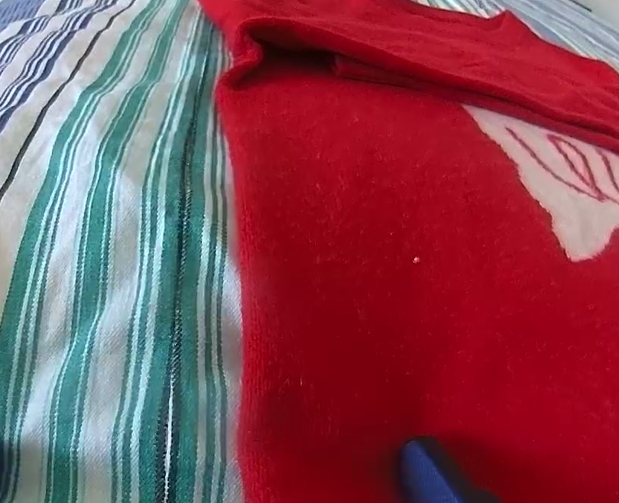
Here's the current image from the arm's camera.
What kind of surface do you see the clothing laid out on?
A striped cloth.
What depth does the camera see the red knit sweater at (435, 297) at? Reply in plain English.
It's roughly 11.6 centimeters from the lens.
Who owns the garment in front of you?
Can't tell from the photo.
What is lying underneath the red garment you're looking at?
A striped cloth is under the red garment.
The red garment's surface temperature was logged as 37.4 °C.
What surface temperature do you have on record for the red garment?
37.4 °C
